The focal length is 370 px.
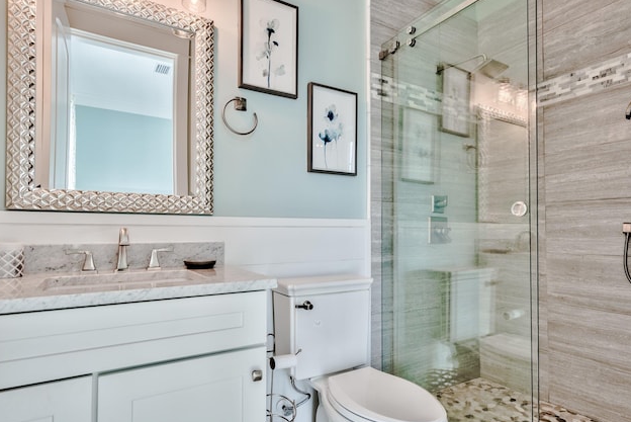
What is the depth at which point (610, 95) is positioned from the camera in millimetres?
1950

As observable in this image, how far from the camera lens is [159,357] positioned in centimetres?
94

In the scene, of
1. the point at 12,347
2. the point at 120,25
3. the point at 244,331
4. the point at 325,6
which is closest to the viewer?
the point at 12,347

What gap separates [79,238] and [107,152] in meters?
0.32

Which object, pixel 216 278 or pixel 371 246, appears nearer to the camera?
pixel 216 278

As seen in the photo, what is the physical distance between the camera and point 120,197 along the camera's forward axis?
53.3 inches

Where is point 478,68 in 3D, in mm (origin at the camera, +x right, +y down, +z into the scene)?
(732, -640, 1654)

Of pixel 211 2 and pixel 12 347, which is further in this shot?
pixel 211 2

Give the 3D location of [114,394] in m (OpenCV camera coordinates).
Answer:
(-0.49, 0.44, 0.88)

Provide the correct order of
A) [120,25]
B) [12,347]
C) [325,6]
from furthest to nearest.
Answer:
[325,6], [120,25], [12,347]

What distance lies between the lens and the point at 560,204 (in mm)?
2157

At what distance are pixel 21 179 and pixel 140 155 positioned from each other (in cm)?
37

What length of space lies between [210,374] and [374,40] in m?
1.86

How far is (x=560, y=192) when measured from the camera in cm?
216

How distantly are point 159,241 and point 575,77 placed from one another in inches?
93.0

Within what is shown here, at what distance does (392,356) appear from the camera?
1976 millimetres

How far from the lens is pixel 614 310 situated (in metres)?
1.92

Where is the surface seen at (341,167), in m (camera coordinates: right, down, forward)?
(0.13, -0.23, 1.92)

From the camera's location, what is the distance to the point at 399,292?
1.97 m

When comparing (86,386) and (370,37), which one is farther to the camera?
(370,37)

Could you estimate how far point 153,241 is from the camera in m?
1.40

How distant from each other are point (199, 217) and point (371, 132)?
106 cm

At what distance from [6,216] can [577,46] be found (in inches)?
111
